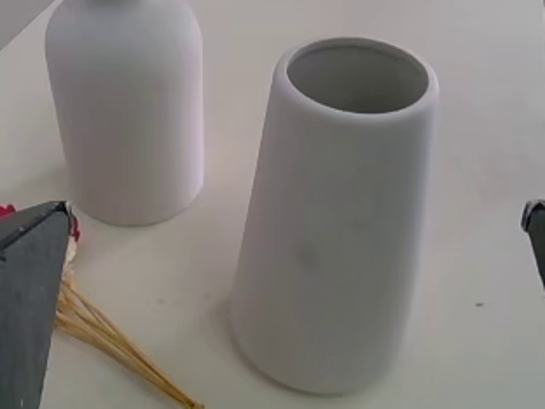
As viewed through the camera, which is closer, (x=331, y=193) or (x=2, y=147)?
(x=331, y=193)

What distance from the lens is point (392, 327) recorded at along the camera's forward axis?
29.5 cm

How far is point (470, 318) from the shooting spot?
0.336 meters

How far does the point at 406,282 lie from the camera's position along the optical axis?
0.286 metres

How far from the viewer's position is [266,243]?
0.874 feet

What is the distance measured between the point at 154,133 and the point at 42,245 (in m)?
0.251

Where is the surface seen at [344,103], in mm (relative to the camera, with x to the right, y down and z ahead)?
(28, -40, 272)

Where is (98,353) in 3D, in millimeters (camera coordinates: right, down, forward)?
(-79, 68, 309)

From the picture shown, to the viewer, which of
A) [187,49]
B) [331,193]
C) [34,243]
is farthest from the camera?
[187,49]

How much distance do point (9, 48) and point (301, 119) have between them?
352mm

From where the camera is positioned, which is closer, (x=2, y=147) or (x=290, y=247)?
(x=290, y=247)

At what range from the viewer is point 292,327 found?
27.9 cm

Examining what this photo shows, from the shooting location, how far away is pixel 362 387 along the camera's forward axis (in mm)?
304

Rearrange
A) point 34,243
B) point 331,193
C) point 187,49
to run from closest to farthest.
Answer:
point 34,243 < point 331,193 < point 187,49

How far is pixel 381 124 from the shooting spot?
22.6cm

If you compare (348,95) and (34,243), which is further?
(348,95)

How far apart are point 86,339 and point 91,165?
0.088m

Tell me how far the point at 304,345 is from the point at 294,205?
6.6cm

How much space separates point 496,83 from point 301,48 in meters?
0.294

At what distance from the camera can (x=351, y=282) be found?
0.865 ft

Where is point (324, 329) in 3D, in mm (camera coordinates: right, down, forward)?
(20, 49, 276)

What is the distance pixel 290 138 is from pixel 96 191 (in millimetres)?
154

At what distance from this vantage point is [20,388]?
7.9 centimetres
